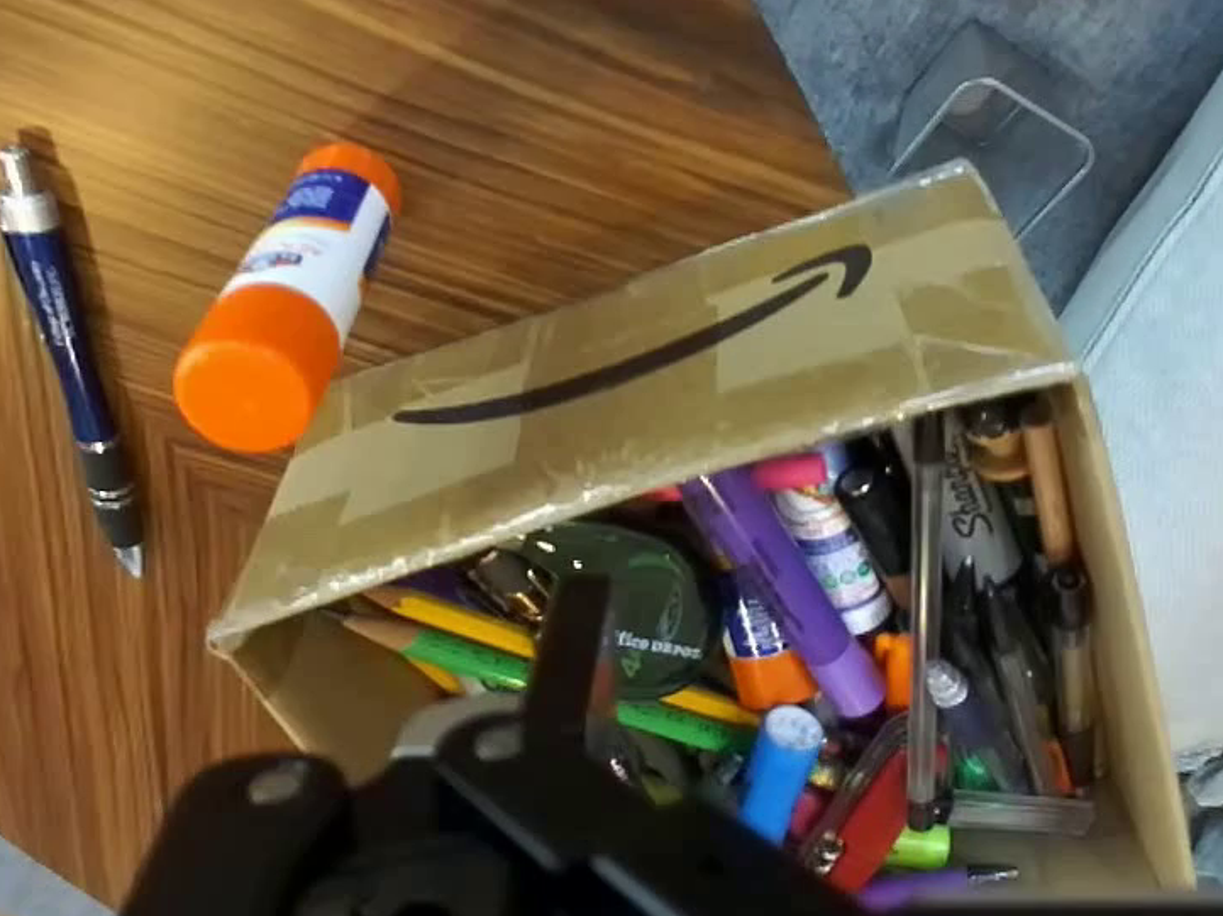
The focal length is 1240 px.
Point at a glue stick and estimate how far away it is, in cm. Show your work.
Location: (261, 353)
Edge pixels: (240, 264), (348, 332)
Apparent span = sqrt((348 - 240)**2 + (332 - 264)**2) = 128 px
Actual span ~ 2.6 cm
Depth = focal length * actual span / apparent span = 1240 * 2.6 / 128 = 25.2 cm
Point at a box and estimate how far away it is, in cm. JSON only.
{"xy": [849, 324], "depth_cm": 27.9}
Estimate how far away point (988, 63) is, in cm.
71.5
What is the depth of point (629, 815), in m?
0.098
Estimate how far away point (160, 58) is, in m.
0.314
